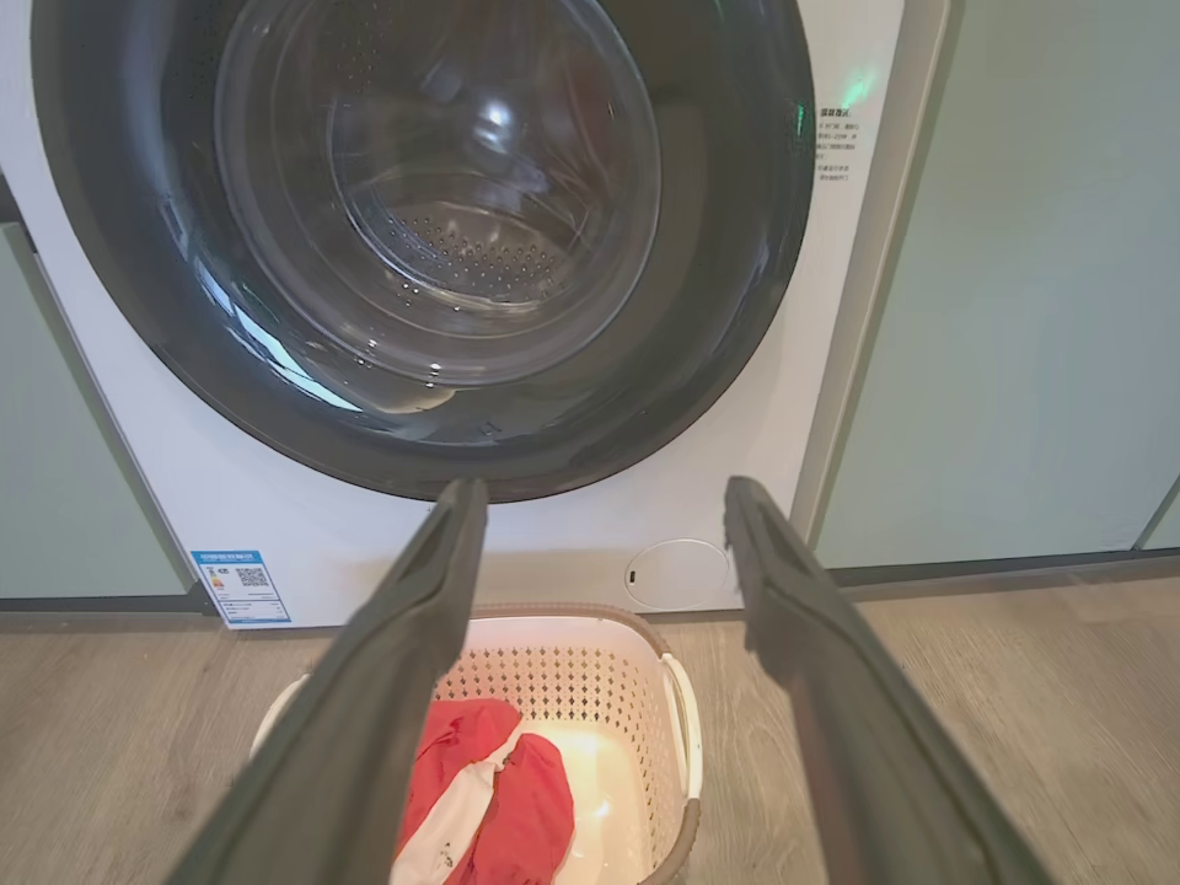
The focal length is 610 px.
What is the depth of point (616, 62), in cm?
38.2
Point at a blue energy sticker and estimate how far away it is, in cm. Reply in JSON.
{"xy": [241, 588], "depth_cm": 61.3}
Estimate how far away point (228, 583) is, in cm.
61.0
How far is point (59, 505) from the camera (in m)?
0.54
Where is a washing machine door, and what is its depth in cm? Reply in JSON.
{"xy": [725, 246], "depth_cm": 41.5}
